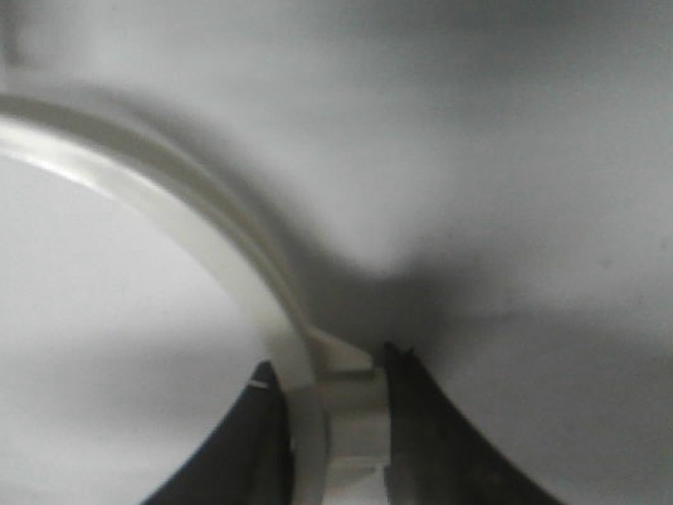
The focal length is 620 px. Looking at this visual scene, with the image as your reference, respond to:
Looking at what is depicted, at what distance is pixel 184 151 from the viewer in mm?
114

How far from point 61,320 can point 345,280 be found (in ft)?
0.193

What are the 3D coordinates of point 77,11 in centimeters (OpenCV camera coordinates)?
(-4.6, -4.2, 10.8)

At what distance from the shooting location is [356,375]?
112 mm

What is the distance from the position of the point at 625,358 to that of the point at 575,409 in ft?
0.046

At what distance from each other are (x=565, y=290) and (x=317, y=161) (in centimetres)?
5.2

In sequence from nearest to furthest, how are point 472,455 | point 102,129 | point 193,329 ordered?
point 472,455 < point 102,129 < point 193,329

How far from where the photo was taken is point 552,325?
0.119 meters

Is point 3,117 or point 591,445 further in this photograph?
point 591,445

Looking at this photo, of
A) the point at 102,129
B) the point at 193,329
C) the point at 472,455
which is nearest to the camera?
the point at 472,455

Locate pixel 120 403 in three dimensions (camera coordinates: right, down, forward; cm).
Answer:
(-4.6, 3.2, 13.2)

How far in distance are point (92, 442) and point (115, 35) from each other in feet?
0.279

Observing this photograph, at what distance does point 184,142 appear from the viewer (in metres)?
0.114

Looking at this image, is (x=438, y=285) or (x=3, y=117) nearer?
(x=3, y=117)

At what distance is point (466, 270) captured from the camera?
11.7cm

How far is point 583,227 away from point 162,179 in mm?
73

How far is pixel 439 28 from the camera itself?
0.340 feet

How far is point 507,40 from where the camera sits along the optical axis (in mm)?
103

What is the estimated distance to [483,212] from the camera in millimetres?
113

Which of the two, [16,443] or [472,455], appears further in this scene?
[16,443]

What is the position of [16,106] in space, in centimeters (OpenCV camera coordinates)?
(-5.1, -2.3, 9.9)

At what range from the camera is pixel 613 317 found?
0.117 m

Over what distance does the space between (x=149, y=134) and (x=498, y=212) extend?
0.215ft
